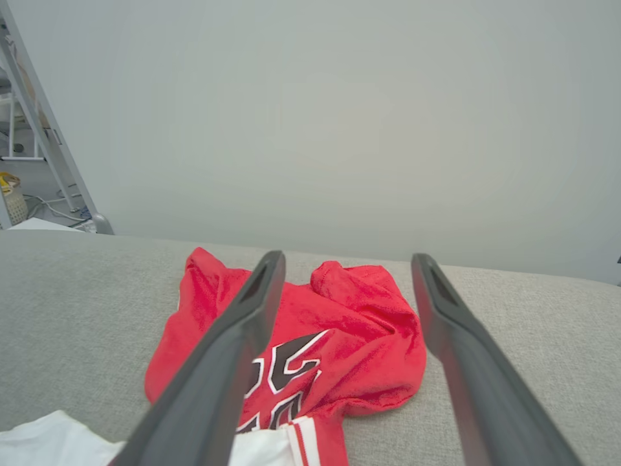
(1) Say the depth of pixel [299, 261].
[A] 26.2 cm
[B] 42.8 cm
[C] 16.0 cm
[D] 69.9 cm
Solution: B
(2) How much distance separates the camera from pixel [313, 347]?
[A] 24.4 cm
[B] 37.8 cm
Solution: A
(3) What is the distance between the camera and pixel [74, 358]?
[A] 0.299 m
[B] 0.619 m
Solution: A
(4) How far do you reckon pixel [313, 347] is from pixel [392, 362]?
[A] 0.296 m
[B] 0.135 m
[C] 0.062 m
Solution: C
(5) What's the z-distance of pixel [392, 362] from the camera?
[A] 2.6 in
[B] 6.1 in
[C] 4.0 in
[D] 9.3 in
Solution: D
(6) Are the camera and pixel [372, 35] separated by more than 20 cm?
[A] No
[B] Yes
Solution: B
